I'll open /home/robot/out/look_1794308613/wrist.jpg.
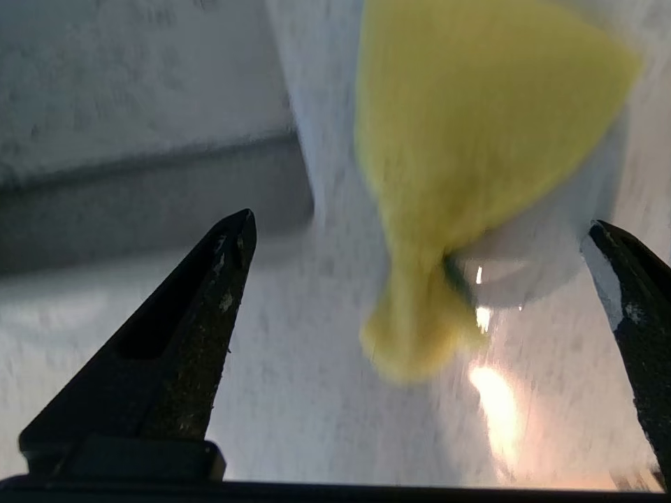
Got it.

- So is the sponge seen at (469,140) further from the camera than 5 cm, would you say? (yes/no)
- yes
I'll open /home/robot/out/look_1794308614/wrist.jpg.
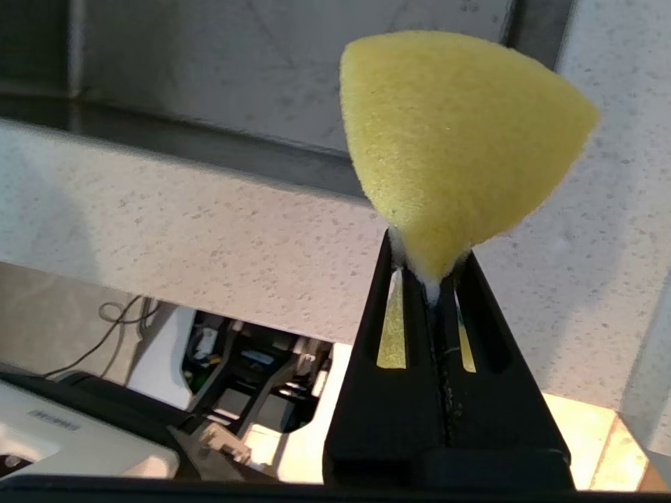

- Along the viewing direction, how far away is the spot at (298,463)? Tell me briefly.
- Approximately 112.7 cm.
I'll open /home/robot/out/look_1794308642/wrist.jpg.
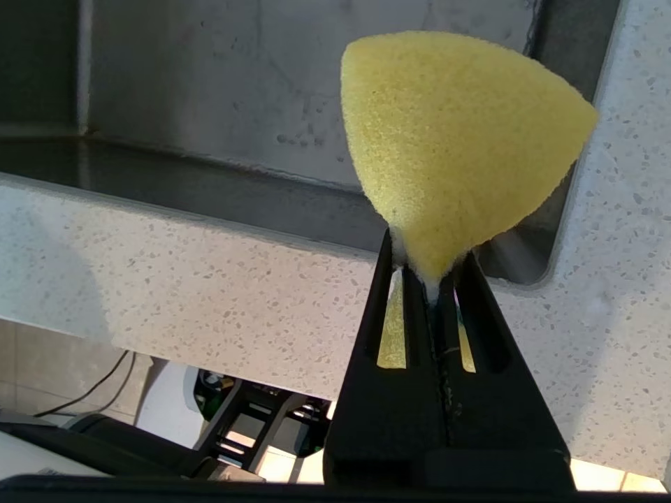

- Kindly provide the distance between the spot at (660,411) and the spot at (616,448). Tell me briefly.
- They're about 3.6 cm apart.
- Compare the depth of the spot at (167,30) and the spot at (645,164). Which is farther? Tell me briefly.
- The spot at (167,30) is the farther one.
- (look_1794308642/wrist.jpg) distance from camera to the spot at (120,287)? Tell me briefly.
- Estimated at 32.5 cm.
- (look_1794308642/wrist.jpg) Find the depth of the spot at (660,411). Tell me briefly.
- The depth is 25.6 cm.
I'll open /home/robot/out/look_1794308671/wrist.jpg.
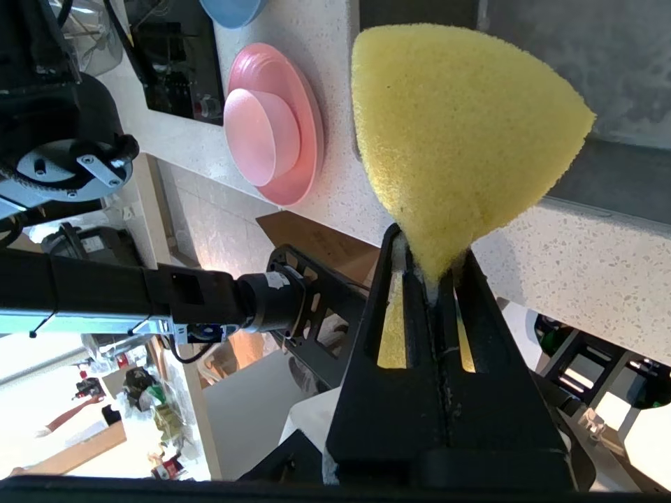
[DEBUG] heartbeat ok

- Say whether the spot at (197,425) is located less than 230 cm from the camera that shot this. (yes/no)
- yes
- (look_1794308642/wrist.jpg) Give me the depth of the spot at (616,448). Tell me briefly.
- Roughly 26.7 cm.
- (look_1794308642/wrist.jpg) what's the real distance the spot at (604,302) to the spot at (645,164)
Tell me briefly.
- Straight line: 8.2 cm.
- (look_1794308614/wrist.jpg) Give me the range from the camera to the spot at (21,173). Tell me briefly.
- That's 34.6 cm.
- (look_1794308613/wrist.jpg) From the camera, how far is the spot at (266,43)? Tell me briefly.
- The depth is 11.2 cm.
